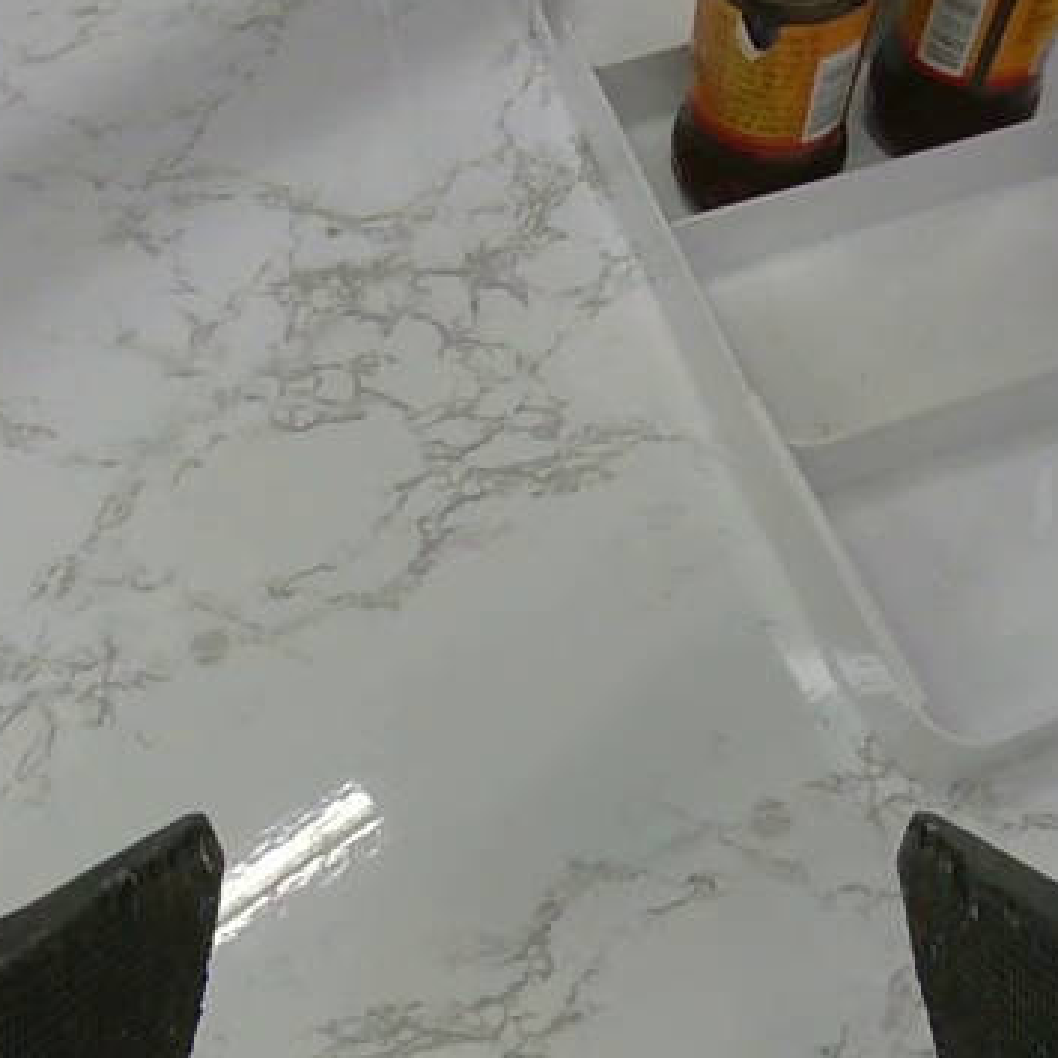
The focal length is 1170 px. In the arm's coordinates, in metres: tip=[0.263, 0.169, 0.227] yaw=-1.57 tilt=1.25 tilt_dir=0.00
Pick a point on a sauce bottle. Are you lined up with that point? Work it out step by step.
Sauce bottle: at (776, 28)
Going straight down, the gripper lands at: (558, 1028)
Error right in the image: about 0.069 m
Error up in the image: about 0.288 m
Image right, in the arm's axes = (cos(yaw), sin(yaw)) = (cos(-1.57), sin(-1.57)) = (0.001, -1.000)
Image up, in the arm's axes = (-sin(yaw), cos(yaw)) = (1.000, 0.001)
Move = error right * image right + error up * image up = 0.069 * (0.001, -1.000) + 0.288 * (1.000, 0.001) = (0.288, -0.069) m
New position = tip + move = (0.263, 0.169) + (0.288, -0.069) = (0.551, 0.100) m
Distance to move = sqrt(0.288^2 + (-0.069)^2) = 0.296 m
Lined up (within 0.02 m)? 0.296 >= 0.02, so no
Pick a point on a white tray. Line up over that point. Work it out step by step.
White tray: at (1041, 490)
Going straight down, the gripper lands at: (558, 1028)
Error right in the image: about 0.170 m
Error up in the image: about 0.180 m
Image right, in the arm's axes = (cos(yaw), sin(yaw)) = (cos(-1.57), sin(-1.57)) = (0.001, -1.000)
Image up, in the arm's axes = (-sin(yaw), cos(yaw)) = (1.000, 0.001)
Move = error right * image right + error up * image up = 0.170 * (0.001, -1.000) + 0.180 * (1.000, 0.001) = (0.180, -0.170) m
New position = tip + move = (0.263, 0.169) + (0.180, -0.170) = (0.443, -0.001) m
Distance to move = sqrt(0.180^2 + (-0.170)^2) = 0.248 m
Lined up to begin with (within 0.02 m)? 0.248 >= 0.02, so no
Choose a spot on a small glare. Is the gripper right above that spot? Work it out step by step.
Small glare: at (308, 847)
Going straight down, the gripper lands at: (558, 1028)
Error right in the image: about -0.079 m
Error up in the image: about 0.056 m
Image right, in the arm's axes = (cos(yaw), sin(yaw)) = (cos(-1.57), sin(-1.57)) = (0.001, -1.000)
Image up, in the arm's axes = (-sin(yaw), cos(yaw)) = (1.000, 0.001)
Move = error right * image right + error up * image up = -0.079 * (0.001, -1.000) + 0.056 * (1.000, 0.001) = (0.056, 0.079) m
New position = tip + move = (0.263, 0.169) + (0.056, 0.079) = (0.319, 0.248) m
Distance to move = sqrt(0.056^2 + 0.079^2) = 0.097 m
Lined up (within 0.02 m)? 0.097 >= 0.02, so no
